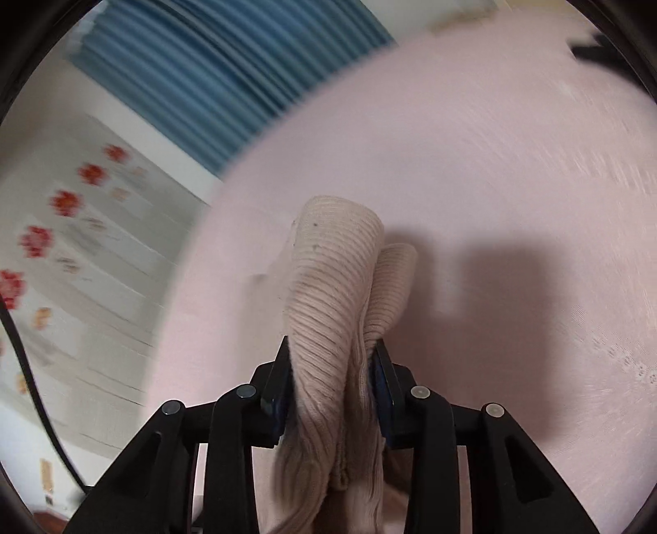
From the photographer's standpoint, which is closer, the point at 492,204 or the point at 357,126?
the point at 492,204

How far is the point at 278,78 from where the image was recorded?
139.3 centimetres

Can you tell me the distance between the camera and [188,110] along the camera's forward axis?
1.464m

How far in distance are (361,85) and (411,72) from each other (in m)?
0.212

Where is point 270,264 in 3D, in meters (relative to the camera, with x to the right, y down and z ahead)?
(-0.098, -0.024, 0.392)

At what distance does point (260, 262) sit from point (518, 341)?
0.385 metres

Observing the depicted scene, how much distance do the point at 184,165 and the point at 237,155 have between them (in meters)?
0.594

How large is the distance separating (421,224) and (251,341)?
0.261 meters

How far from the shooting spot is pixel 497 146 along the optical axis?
0.729ft

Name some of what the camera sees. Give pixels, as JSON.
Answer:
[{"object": "black cable", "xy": [24, 362]}]

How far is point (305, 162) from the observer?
0.535 m

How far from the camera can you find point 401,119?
1.246 ft

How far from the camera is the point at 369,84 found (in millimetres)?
611

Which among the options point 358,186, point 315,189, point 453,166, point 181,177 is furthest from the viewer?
point 181,177

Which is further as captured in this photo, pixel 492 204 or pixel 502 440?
pixel 492 204

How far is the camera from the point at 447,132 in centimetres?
28.7

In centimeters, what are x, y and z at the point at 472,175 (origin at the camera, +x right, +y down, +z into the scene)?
(15.1, -11.4, 23.0)

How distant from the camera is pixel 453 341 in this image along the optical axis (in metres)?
0.170
